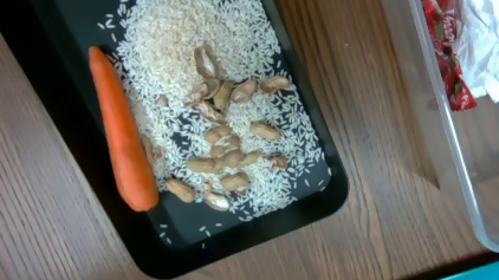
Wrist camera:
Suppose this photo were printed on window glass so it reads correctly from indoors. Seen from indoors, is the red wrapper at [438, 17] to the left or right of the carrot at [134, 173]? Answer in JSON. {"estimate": "right"}
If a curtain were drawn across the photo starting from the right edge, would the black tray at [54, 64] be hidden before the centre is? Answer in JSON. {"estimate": "no"}
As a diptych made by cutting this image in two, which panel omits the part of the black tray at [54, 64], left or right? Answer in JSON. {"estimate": "right"}
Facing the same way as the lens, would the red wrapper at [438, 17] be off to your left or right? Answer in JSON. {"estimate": "right"}
